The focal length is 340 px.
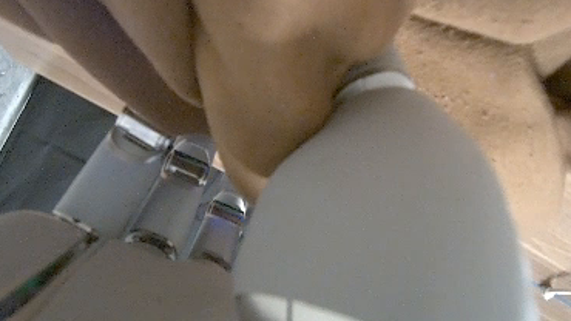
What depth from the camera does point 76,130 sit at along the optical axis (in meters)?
0.621

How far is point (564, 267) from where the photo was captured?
1.275ft

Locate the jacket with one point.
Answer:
(290, 64)

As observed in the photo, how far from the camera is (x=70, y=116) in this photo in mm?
613

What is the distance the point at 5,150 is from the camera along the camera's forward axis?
0.593 metres

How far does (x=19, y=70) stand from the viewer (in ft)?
1.720
